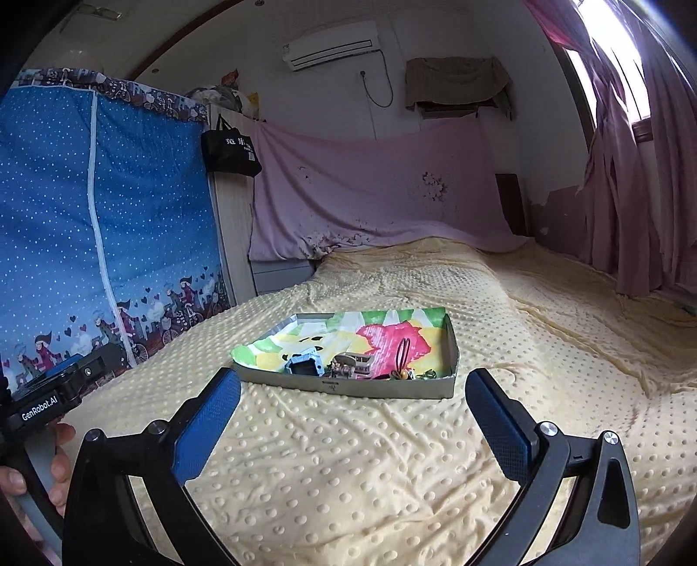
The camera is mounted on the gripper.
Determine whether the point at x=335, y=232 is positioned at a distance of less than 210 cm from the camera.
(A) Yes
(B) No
(A)

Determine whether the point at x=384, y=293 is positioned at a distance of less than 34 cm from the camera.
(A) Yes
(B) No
(B)

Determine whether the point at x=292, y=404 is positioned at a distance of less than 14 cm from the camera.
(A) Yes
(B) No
(B)

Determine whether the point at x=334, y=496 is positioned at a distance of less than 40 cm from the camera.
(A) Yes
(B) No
(A)

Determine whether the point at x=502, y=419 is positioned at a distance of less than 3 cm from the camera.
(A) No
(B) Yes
(A)

